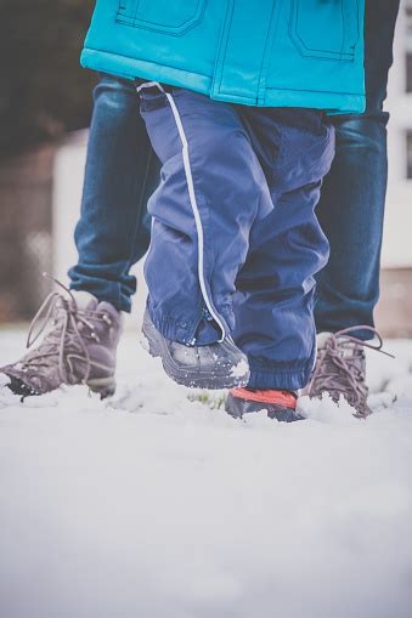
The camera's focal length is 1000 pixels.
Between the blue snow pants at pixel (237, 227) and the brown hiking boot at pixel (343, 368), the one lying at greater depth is the brown hiking boot.
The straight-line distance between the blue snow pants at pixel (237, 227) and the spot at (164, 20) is 1 foot.
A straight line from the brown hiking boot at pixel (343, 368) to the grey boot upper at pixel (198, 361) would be 1 foot long.
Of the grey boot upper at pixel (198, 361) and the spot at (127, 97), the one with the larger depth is the spot at (127, 97).
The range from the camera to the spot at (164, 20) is 4 feet.
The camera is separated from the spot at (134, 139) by 5 feet.
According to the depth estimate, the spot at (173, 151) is 4 feet from the camera.
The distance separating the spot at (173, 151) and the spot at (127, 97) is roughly 1 foot.
